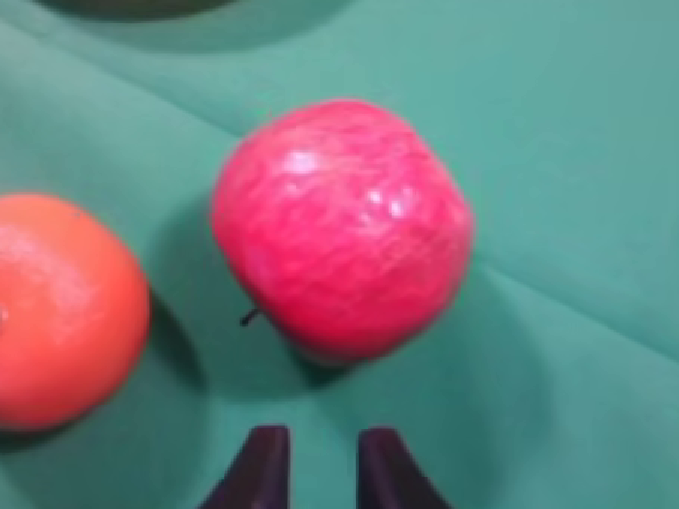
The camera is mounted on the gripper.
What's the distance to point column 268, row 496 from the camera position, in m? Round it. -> 0.09
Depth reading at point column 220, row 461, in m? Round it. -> 0.23
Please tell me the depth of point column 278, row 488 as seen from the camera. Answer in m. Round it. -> 0.10
